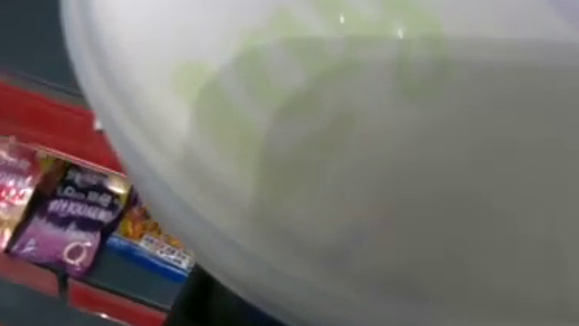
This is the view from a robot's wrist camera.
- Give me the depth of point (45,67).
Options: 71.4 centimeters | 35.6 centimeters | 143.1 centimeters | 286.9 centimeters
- 35.6 centimeters
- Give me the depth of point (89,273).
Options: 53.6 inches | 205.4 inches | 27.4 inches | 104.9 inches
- 27.4 inches
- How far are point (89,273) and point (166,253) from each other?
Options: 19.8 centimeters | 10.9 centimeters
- 10.9 centimeters
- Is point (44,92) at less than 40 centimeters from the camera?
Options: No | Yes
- Yes
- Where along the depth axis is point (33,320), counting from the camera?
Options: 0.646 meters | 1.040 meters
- 1.040 meters
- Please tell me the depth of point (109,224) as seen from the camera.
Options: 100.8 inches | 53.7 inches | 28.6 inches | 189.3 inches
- 28.6 inches
